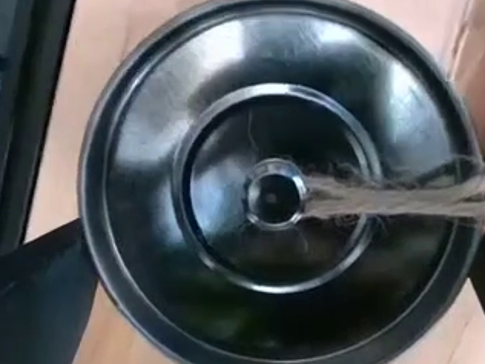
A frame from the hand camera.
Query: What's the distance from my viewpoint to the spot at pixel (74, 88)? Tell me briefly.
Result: Maybe 19 cm.
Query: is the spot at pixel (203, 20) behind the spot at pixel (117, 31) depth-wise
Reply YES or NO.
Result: NO
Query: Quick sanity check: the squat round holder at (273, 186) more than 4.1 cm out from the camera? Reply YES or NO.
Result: YES
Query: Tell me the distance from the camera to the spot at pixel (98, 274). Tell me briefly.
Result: Close to 9 cm.
